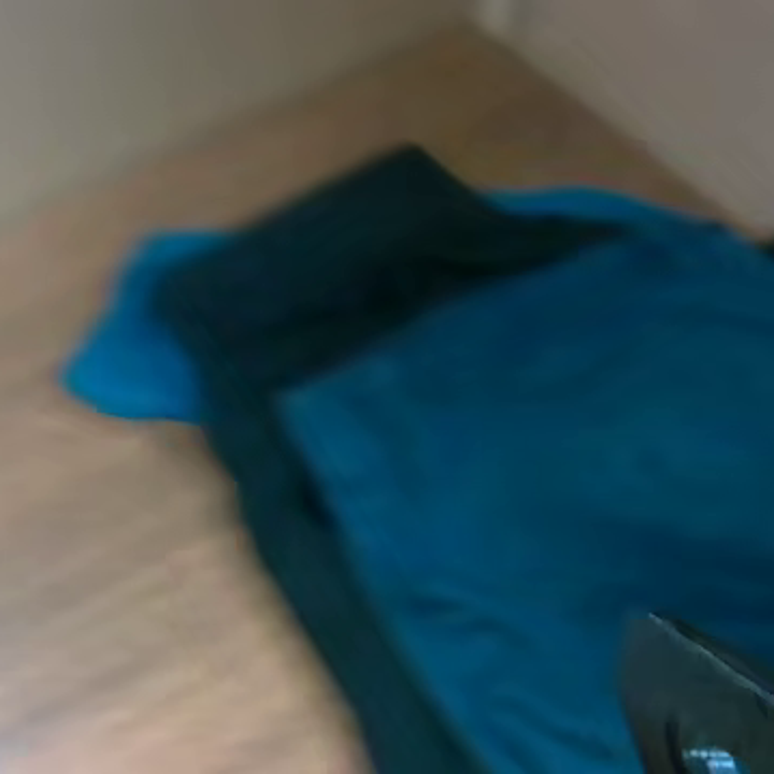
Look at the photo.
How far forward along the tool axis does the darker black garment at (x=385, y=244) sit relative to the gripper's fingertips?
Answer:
11.6 in
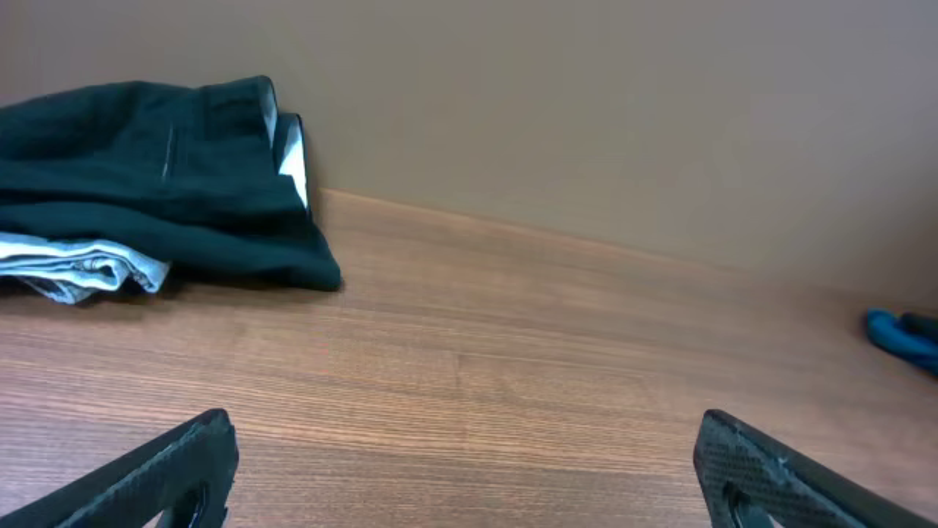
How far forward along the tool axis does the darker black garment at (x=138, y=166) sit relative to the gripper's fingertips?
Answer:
13.2 in
